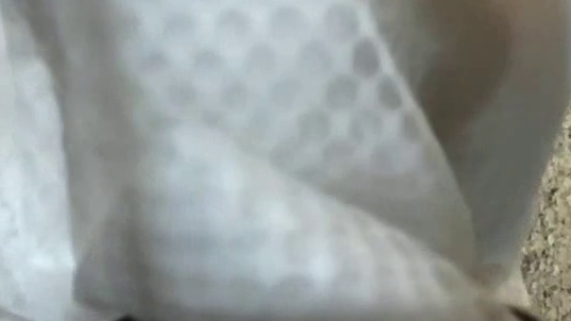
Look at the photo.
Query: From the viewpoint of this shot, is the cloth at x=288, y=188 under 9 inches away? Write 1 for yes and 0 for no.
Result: 1
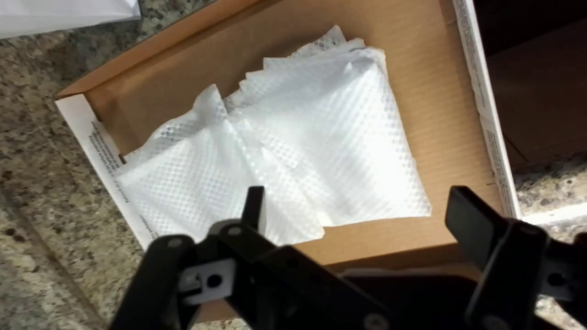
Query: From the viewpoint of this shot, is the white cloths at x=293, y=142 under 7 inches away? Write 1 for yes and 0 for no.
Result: 0
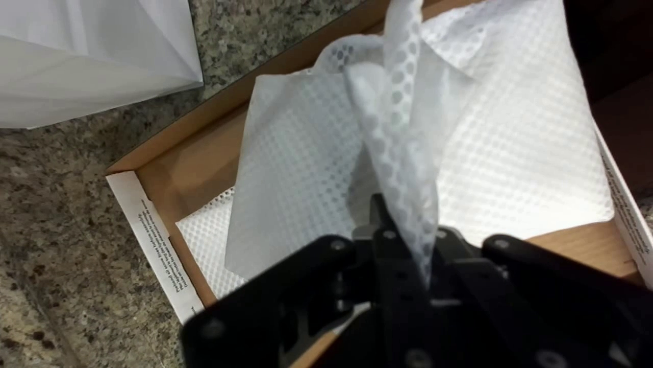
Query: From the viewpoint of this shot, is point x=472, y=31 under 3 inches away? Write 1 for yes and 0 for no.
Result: 0
